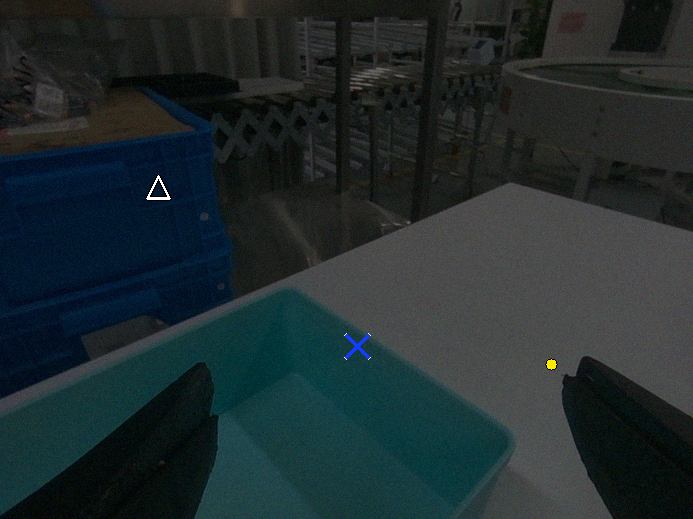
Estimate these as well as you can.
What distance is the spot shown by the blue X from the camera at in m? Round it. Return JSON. {"result_m": 0.35}
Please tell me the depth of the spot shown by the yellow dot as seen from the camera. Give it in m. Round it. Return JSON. {"result_m": 0.47}
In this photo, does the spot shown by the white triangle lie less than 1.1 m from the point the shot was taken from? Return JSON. {"result": true}
